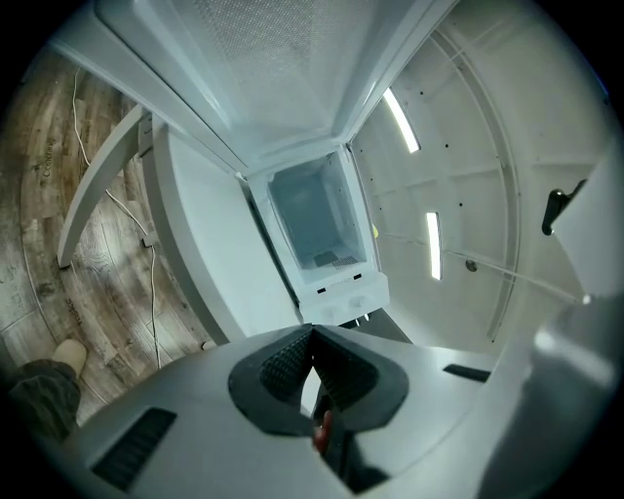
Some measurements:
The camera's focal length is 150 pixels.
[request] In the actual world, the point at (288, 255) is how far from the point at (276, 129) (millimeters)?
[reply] 250 millimeters
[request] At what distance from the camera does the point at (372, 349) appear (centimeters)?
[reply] 6.5 centimeters
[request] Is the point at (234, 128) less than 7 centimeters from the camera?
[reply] no
